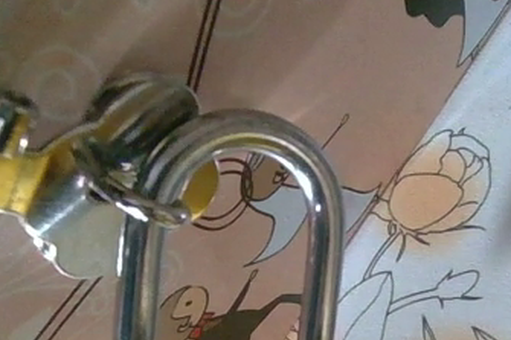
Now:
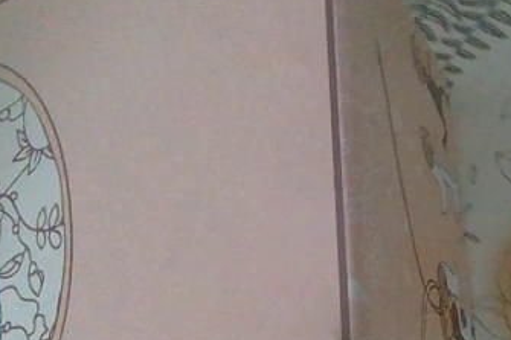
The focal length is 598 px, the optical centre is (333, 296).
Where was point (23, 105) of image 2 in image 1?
out of view
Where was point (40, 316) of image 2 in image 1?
out of view
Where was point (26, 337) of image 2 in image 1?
out of view
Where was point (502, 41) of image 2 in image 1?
out of view
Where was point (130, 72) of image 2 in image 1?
out of view
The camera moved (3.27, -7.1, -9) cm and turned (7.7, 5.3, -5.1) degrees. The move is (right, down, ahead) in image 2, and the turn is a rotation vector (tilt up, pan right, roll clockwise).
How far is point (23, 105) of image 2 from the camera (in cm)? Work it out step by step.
Same point in image 1: out of view, so can't triangulate
Estimated depth ~ 14.2 cm
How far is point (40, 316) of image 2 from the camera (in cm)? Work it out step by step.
Same point in image 1: out of view, so can't triangulate
Estimated depth ~ 12.7 cm
